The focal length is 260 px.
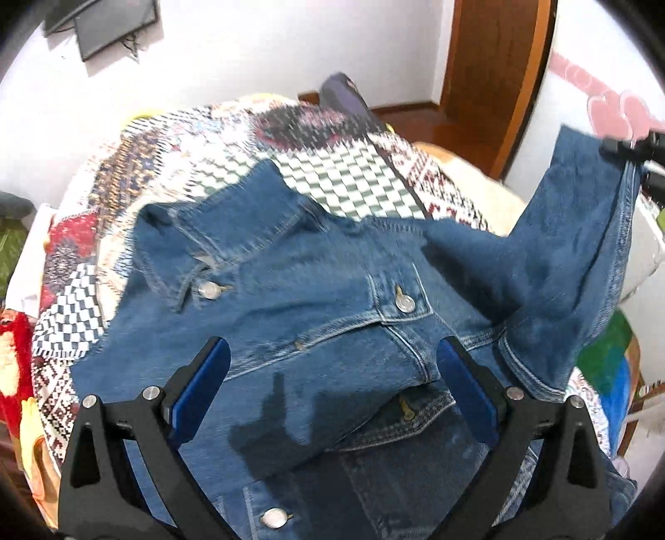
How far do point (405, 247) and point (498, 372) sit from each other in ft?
0.51

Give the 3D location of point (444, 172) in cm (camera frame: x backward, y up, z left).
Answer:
(-32.5, 13.7, -16.1)

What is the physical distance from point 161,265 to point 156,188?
0.17 meters

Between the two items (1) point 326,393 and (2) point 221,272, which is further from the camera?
(2) point 221,272

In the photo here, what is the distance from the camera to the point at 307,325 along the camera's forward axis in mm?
208

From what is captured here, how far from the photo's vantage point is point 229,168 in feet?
1.01

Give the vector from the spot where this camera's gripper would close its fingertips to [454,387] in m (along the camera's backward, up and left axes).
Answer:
(0.043, -0.014, -0.050)

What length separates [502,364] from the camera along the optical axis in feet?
0.57

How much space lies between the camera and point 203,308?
0.679 feet

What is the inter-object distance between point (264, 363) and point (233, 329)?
4.0 centimetres

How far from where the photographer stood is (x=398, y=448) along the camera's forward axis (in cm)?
14.2

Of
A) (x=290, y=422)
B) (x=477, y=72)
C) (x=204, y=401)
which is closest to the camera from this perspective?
(x=204, y=401)

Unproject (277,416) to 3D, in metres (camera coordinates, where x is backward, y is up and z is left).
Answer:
(-0.167, -0.113, 0.042)

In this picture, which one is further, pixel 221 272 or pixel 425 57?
pixel 425 57

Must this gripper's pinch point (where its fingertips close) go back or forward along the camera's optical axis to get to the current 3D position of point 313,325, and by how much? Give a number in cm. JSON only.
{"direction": "forward", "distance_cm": 7.7}

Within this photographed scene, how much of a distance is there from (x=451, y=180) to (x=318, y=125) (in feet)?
0.84

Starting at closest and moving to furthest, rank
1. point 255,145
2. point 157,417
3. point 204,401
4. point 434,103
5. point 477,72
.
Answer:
point 157,417 → point 204,401 → point 255,145 → point 477,72 → point 434,103

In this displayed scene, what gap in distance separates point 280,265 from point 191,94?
131.3 centimetres

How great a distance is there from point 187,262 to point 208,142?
1.147ft

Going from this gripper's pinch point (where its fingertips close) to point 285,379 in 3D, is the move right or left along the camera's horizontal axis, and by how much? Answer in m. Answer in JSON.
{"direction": "left", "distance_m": 0.037}

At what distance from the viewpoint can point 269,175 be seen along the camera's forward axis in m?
0.25

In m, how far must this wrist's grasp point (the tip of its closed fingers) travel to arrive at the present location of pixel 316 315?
0.08

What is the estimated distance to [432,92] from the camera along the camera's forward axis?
169.8 cm

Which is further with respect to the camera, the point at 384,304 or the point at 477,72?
the point at 477,72

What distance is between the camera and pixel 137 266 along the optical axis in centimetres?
20.1

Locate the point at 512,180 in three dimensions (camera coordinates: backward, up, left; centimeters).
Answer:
(-98.5, 42.9, -88.8)

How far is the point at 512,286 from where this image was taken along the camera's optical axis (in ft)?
0.55
